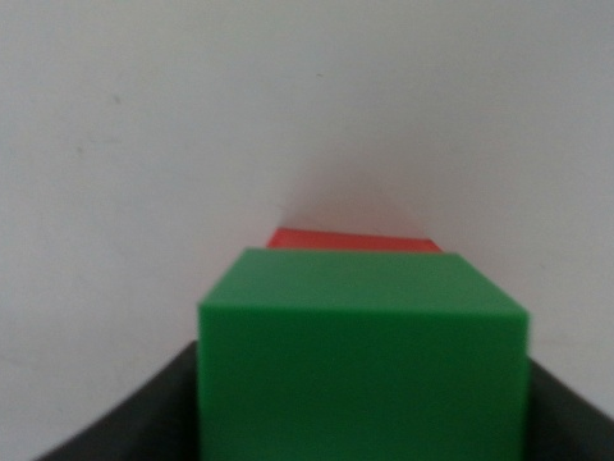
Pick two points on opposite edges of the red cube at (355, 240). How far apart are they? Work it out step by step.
Physical size ≈ 5.1 cm
Edges: (272, 238), (434, 242)
Size in the image = sqrt((434 - 272)^2 + (242 - 238)^2) = 162 px
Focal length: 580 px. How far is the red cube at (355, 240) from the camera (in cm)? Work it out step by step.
Distance from the camera = focal length * physical size / size in the image = 580 * 5.1 / 162 = 18.3 cm
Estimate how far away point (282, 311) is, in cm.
9.0
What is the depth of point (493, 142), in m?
0.178
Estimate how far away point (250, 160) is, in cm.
18.2
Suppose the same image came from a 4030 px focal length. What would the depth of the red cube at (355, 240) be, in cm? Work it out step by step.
Distance from the camera = focal length * physical size / size in the image = 4030 * 5.1 / 162 = 126.9 cm
